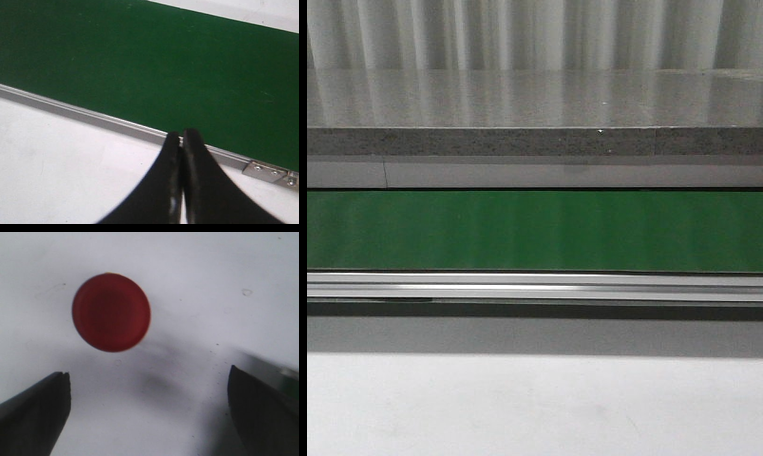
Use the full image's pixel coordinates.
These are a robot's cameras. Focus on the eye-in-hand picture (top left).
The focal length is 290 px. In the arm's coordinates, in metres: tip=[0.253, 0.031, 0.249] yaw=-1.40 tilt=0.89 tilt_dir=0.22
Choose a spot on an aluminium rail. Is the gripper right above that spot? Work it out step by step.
Aluminium rail: at (98, 116)
Where the gripper would land: (197, 203)
Gap right in the picture ≈ -0.094 m
Gap up in the picture ≈ 0.082 m
Picture right, in the arm's axes = (cos(yaw), sin(yaw)) = (cos(-1.40), sin(-1.40)) = (0.170, -0.985)
Picture up, in the arm's axes = (-sin(yaw), cos(yaw)) = (0.985, 0.170)
Move = gap right × picture right + gap up × picture up = -0.094 × (0.170, -0.985) + 0.082 × (0.985, 0.170) = (0.065, 0.107) m
Target = tip + move = (0.253, 0.031) + (0.065, 0.107) = (0.318, 0.138) m
Distance to move = √(0.065² + 0.107²) = 0.125 m
Lined up (within 0.02 m)? 0.125 ≥ 0.02, so no
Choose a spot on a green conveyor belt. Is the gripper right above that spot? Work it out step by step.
Green conveyor belt: at (170, 56)
Where the gripper would land: (197, 203)
Gap right in the picture ≈ -0.022 m
Gap up in the picture ≈ 0.145 m
Picture right, in the arm's axes = (cos(yaw), sin(yaw)) = (cos(-1.40), sin(-1.40)) = (0.170, -0.985)
Picture up, in the arm's axes = (-sin(yaw), cos(yaw)) = (0.985, 0.170)
Move = gap right × picture right + gap up × picture up = -0.022 × (0.170, -0.985) + 0.145 × (0.985, 0.170) = (0.139, 0.046) m
Target = tip + move = (0.253, 0.031) + (0.139, 0.046) = (0.392, 0.077) m
Distance to move = √(0.139² + 0.046²) = 0.146 m
Lined up (within 0.02 m)? 0.146 ≥ 0.02, so no
